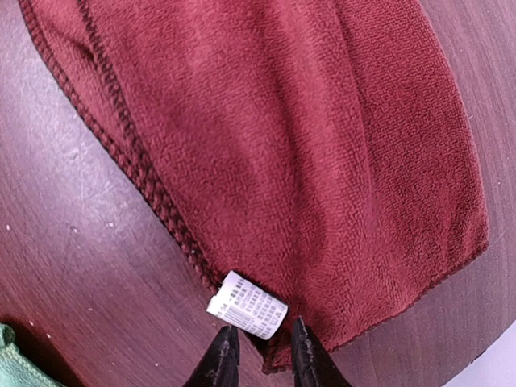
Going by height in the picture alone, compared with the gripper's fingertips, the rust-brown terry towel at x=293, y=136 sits higher.
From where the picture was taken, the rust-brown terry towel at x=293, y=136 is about 0.089 m away.
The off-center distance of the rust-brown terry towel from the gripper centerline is 0.009 m right.
